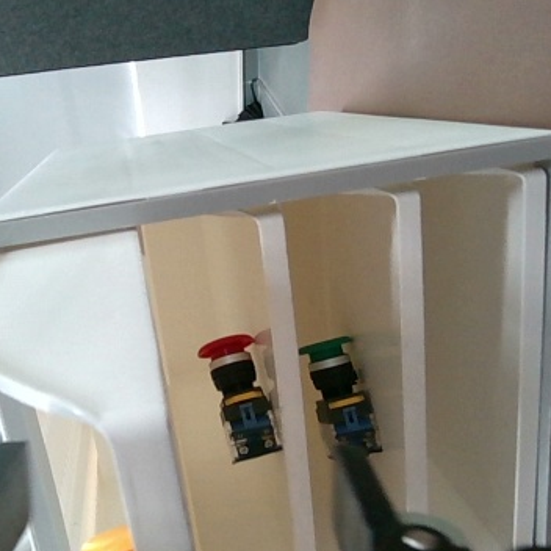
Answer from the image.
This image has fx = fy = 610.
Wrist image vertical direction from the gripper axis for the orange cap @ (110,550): down
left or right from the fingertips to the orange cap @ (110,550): left
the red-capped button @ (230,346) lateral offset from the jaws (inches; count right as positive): 0.7
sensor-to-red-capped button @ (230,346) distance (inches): 15.5
